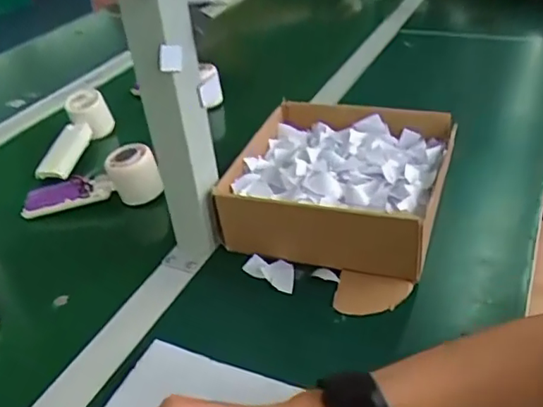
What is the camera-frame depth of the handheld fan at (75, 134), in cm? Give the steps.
Edge pixels: (99, 90), (60, 179)
Physical size across the view ≈ 13.8 cm
Apparent size = √((99 − 60)² + (179 − 90)²) = 97 px
Focal length ≈ 560 px
Distance from the camera = focal length × physical size / apparent size = 560 × 13.8 / 97 = 79.7 cm
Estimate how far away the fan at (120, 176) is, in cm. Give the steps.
Edge pixels: (24, 201), (163, 184)
Physical size across the view ≈ 16.7 cm
Apparent size = √((163 − 24)² + (201 − 184)²) = 140 px
Distance from the camera = focal length × physical size / apparent size = 560 × 16.7 / 140 = 66.8 cm
